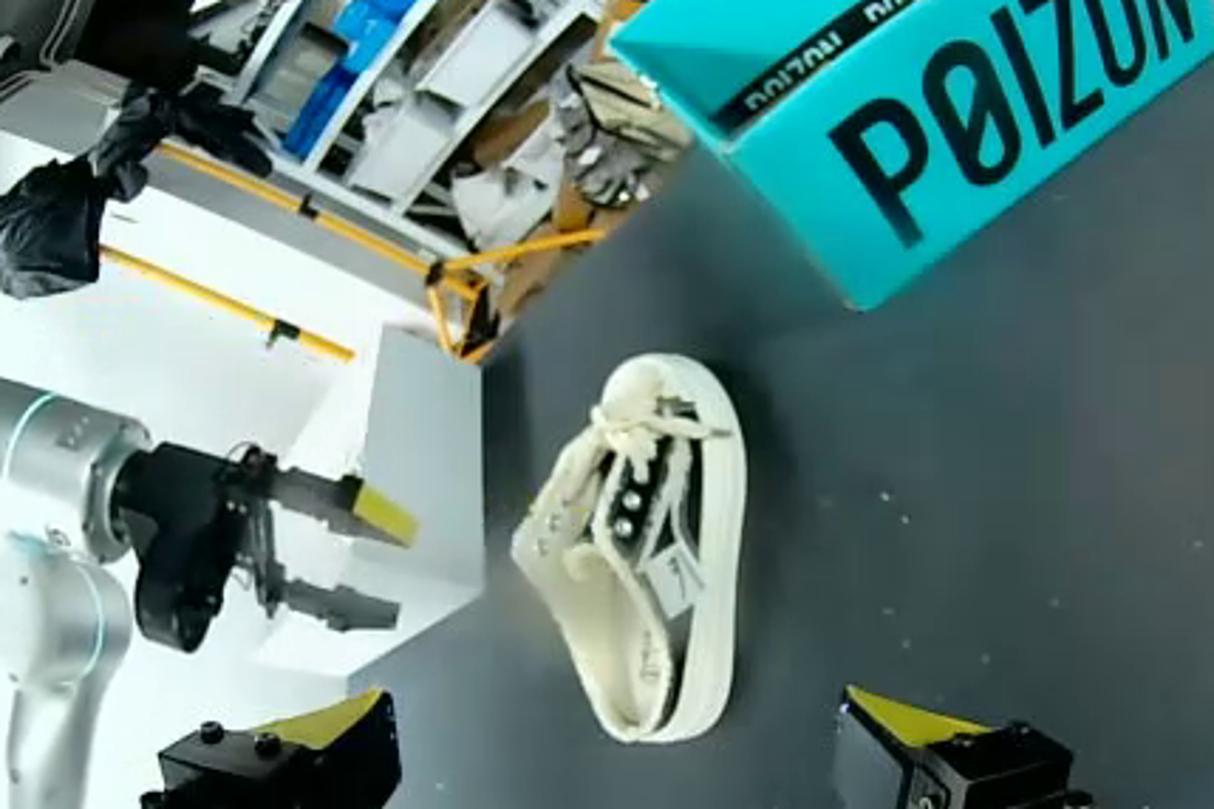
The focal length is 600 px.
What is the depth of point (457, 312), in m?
2.33
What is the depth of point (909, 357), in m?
0.32
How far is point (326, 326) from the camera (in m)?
2.16
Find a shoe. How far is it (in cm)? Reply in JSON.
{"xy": [626, 544], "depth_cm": 32.0}
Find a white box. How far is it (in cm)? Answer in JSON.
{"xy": [468, 69], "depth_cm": 164.1}
